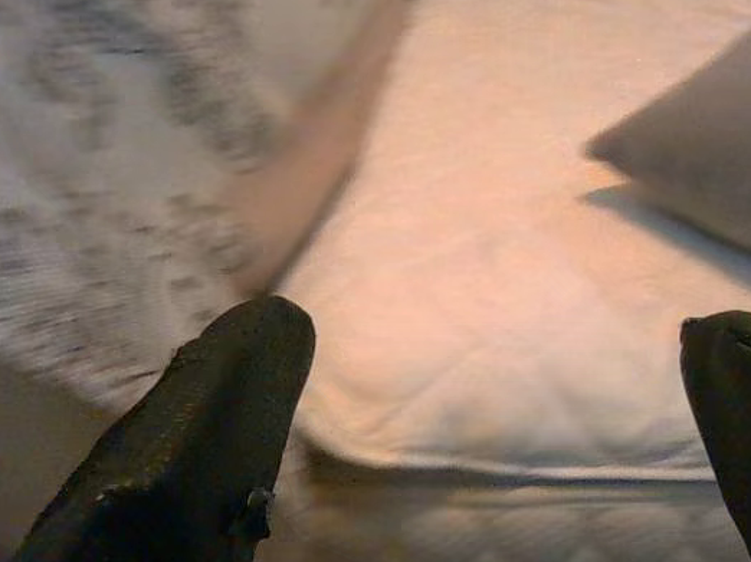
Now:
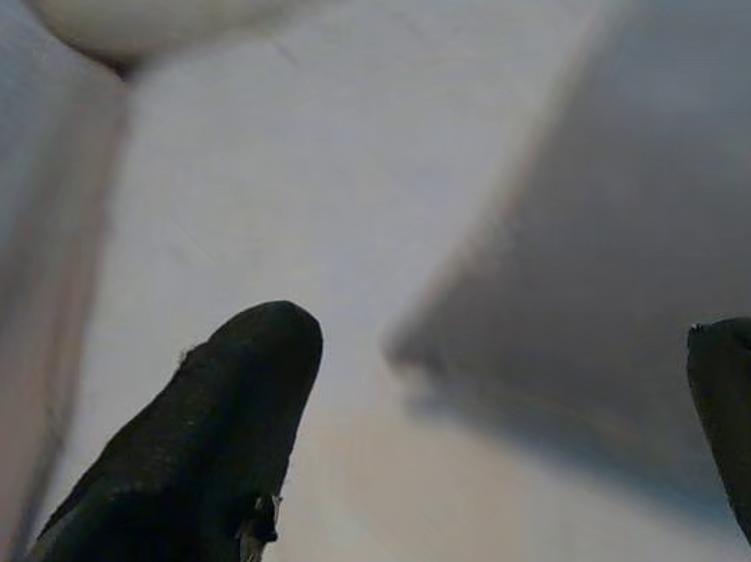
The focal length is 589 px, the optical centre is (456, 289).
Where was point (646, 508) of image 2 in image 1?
[710, 261]
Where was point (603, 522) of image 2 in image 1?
[680, 261]
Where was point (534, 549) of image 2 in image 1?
[633, 261]
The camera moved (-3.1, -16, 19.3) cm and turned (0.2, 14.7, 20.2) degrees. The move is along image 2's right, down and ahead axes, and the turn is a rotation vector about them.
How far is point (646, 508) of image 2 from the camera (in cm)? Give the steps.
Match in image 1: (710, 261)
Lens distortion: small
With the camera's turn undone = (710, 261) rotated by (-0.2, -14.7, -20.2) degrees = (526, 210)
Shift in y = 210 - 508 = -298 px
Pixels from centre = 210 - 289 = -79 px
Depth = (focal length × move down - pixels from centre × move ahead) / shift = (589 × (-16) - (-79) × 19.3) / (-298) = (-9424 - (-1524.7)) / (-298) = -7899.3 / (-298) = 26.5 cm
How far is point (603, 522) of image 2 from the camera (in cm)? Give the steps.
Match in image 1: (680, 261)
Lens distortion: small
With the camera's turn undone = (680, 261) rotated by (-0.2, -14.7, -20.2) degrees = (501, 219)
Shift in y = 219 - 522 = -303 px
Pixels from centre = 219 - 289 = -70 px
Depth = (focal length × move down - pixels from centre × move ahead) / shift = (589 × (-16) - (-70) × 19.3) / (-303) = (-9424 - (-1351)) / (-303) = -8073 / (-303) = 26.6 cm
